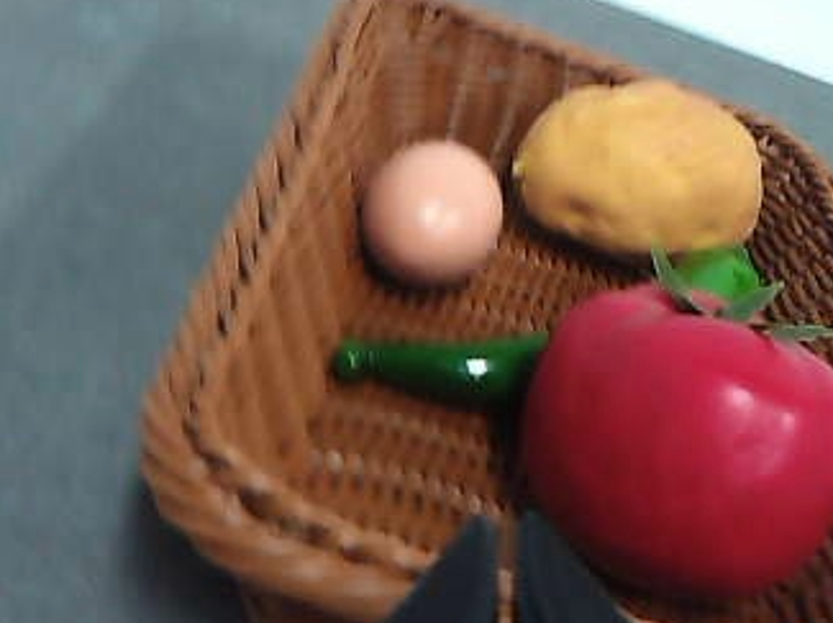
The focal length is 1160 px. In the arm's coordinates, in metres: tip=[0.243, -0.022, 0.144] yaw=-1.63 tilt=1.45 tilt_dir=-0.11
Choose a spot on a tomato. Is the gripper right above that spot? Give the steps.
Tomato: pixel (693, 437)
Spot straight below the gripper: below the picture
Offset right in the picture ≈ 0.060 m
Offset up in the picture ≈ 0.108 m
Picture right, in the arm's axes = (cos(yaw), sin(yaw)) = (cos(-1.63), sin(-1.63)) = (-0.059, -0.998)
Picture up, in the arm's axes = (-sin(yaw), cos(yaw)) = (0.998, -0.059)
Move = offset right × picture right + offset up × picture up = 0.060 × (-0.059, -0.998) + 0.108 × (0.998, -0.059) = (0.104, -0.066) m
Goal = tip + move = (0.243, -0.022) + (0.104, -0.066) = (0.347, -0.088) m
Distance to move = √(0.104² + (-0.066)²) = 0.123 m
Lined up (within 0.02 m)? 0.123 ≥ 0.02, so no
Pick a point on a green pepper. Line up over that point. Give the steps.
Green pepper: pixel (439, 365)
Spot straight below the gripper: below the picture
Offset right in the picture ≈ 0.013 m
Offset up in the picture ≈ 0.168 m
Picture right, in the arm's axes = (cos(yaw), sin(yaw)) = (cos(-1.63), sin(-1.63)) = (-0.059, -0.998)
Picture up, in the arm's axes = (-sin(yaw), cos(yaw)) = (0.998, -0.059)
Move = offset right × picture right + offset up × picture up = 0.013 × (-0.059, -0.998) + 0.168 × (0.998, -0.059) = (0.167, -0.023) m
Goal = tip + move = (0.243, -0.022) + (0.167, -0.023) = (0.410, -0.045) m
Distance to move = √(0.167² + (-0.023)²) = 0.169 m
Lined up before moving (within 0.02 m)? 0.169 ≥ 0.02, so no
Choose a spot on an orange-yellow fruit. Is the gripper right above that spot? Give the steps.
Orange-yellow fruit: pixel (642, 167)
Spot straight below the gripper: below the picture
Offset right in the picture ≈ 0.066 m
Offset up in the picture ≈ 0.260 m
Picture right, in the arm's axes = (cos(yaw), sin(yaw)) = (cos(-1.63), sin(-1.63)) = (-0.059, -0.998)
Picture up, in the arm's axes = (-sin(yaw), cos(yaw)) = (0.998, -0.059)
Move = offset right × picture right + offset up × picture up = 0.066 × (-0.059, -0.998) + 0.260 × (0.998, -0.059) = (0.256, -0.081) m
Goal = tip + move = (0.243, -0.022) + (0.256, -0.081) = (0.499, -0.103) m
Distance to move = √(0.256² + (-0.081)²) = 0.269 m
Lined up (within 0.02 m)? 0.269 ≥ 0.02, so no
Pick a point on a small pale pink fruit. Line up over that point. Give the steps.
Small pale pink fruit: pixel (431, 208)
Spot straight below the gripper: below the picture
Offset right in the picture ≈ 0.000 m
Offset up in the picture ≈ 0.215 m
Picture right, in the arm's axes = (cos(yaw), sin(yaw)) = (cos(-1.63), sin(-1.63)) = (-0.059, -0.998)
Picture up, in the arm's axes = (-sin(yaw), cos(yaw)) = (0.998, -0.059)
Move = offset right × picture right + offset up × picture up = 0.000 × (-0.059, -0.998) + 0.215 × (0.998, -0.059) = (0.215, -0.013) m
Goal = tip + move = (0.243, -0.022) + (0.215, -0.013) = (0.458, -0.035) m
Distance to move = √(0.215² + (-0.013)²) = 0.215 m
Lined up before moving (within 0.02 m)? 0.215 ≥ 0.02, so no
